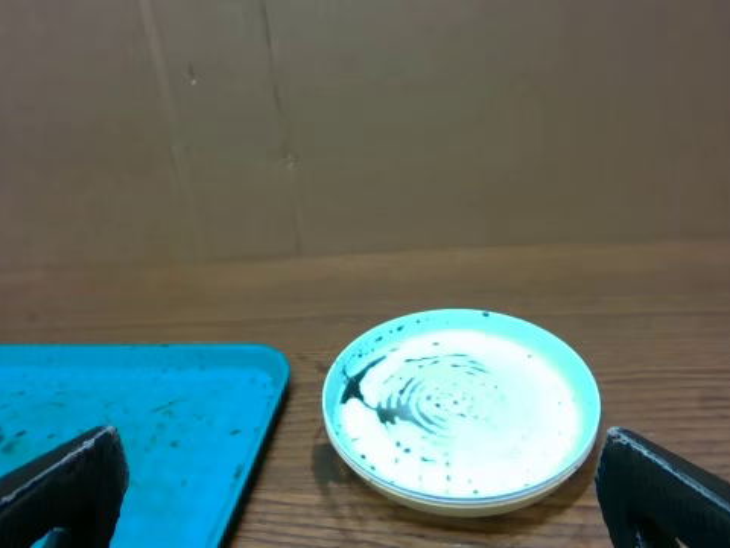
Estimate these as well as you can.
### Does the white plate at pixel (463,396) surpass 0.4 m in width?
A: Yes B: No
B

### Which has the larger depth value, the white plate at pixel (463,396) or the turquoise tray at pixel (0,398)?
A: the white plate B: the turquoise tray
B

